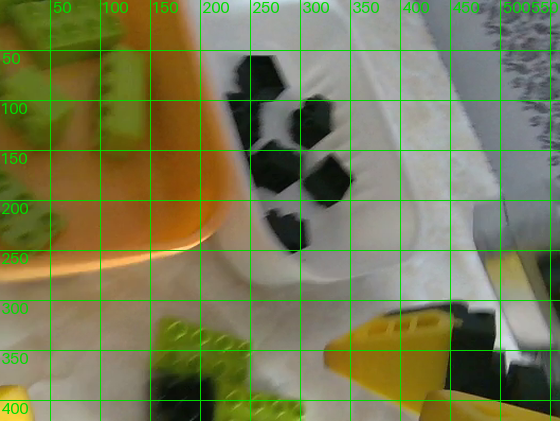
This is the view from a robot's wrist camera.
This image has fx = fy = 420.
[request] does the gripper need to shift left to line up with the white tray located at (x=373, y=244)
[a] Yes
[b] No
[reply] b
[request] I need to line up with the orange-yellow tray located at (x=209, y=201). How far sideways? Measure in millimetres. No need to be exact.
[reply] Left: 10 millimetres.
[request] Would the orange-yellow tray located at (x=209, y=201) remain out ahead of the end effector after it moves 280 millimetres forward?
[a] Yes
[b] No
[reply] b
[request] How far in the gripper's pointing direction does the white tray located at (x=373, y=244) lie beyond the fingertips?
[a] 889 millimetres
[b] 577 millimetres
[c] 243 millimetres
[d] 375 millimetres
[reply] c
